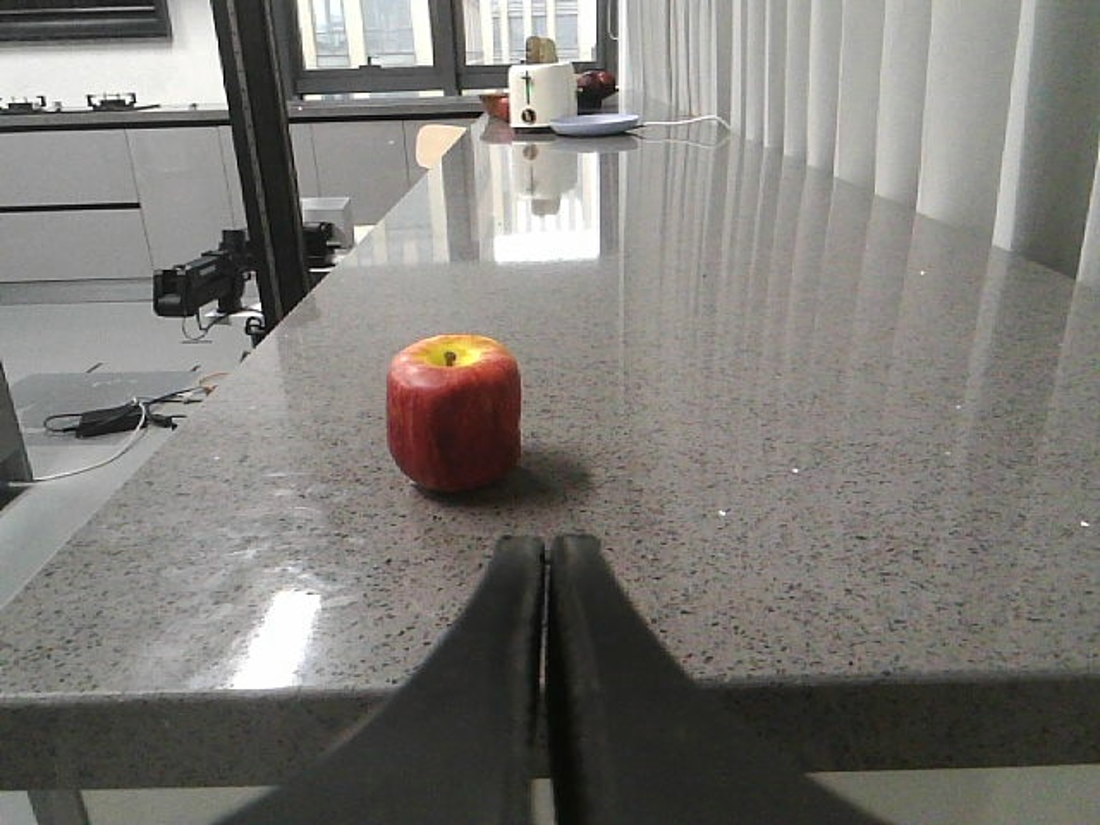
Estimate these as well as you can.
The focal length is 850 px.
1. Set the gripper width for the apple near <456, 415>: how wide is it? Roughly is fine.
6 cm.
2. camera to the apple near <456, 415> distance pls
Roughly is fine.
38 cm.
